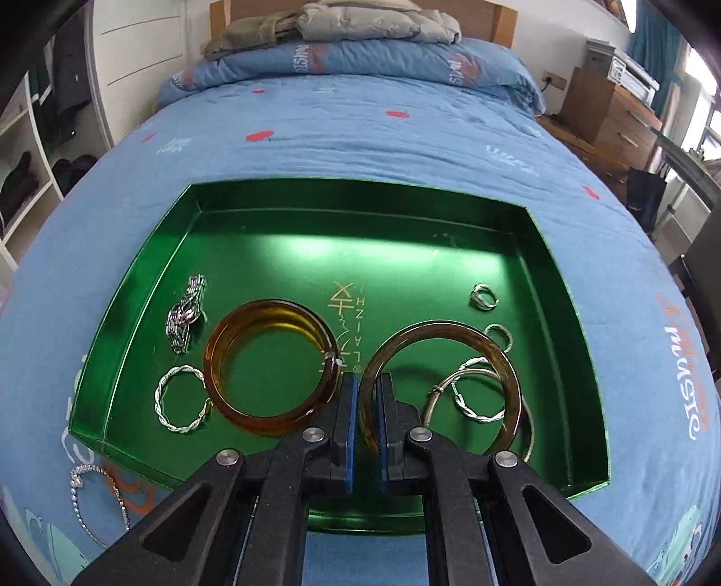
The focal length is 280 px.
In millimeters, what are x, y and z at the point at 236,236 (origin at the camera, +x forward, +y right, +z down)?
(205, -106, -58)

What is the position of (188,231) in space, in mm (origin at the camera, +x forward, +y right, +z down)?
(204, -159, -67)

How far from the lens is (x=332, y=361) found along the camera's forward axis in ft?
0.450

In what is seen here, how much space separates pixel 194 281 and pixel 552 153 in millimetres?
687

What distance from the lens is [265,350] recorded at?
0.494 ft

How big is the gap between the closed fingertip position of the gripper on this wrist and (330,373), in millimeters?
18

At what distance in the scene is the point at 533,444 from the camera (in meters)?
0.122

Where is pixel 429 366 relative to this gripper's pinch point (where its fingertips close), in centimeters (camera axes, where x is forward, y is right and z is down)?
(2.2, 3.6, -0.1)

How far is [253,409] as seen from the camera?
0.430 feet

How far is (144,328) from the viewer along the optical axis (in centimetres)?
15.0

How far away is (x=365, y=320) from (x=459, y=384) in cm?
6.7

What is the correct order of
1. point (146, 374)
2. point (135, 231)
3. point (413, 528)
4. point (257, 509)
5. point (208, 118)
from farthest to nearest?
point (208, 118), point (135, 231), point (146, 374), point (413, 528), point (257, 509)

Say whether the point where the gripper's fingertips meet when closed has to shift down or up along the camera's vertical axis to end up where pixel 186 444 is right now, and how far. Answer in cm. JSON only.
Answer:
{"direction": "down", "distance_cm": 4.0}

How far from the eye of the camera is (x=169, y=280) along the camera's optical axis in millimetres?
175

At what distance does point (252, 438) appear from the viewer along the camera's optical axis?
4.82 inches

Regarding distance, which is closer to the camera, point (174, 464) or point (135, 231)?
point (174, 464)

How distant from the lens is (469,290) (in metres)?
0.188

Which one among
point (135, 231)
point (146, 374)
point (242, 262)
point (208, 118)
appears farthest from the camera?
point (208, 118)

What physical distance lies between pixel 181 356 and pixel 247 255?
9.0 centimetres

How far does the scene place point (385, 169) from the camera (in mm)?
285

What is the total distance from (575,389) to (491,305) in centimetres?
8.3

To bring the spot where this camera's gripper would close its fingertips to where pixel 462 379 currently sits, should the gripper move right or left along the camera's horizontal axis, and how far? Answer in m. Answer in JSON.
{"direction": "right", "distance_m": 0.055}

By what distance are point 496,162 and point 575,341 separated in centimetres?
31.9

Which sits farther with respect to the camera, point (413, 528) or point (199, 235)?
point (199, 235)

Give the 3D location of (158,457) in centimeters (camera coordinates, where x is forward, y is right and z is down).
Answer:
(10.6, -11.7, 8.5)

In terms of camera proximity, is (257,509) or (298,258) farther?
(298,258)

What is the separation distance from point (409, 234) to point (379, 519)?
0.640 feet
